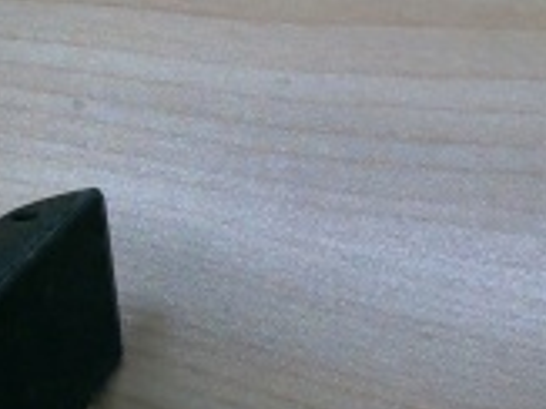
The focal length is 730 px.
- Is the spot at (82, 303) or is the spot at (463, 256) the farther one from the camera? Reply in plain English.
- The spot at (463, 256) is the farther one.
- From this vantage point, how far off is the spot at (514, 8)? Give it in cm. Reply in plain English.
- Roughly 12.4 cm from the viewpoint.
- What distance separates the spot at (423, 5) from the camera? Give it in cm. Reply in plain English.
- It's 12.6 cm away.
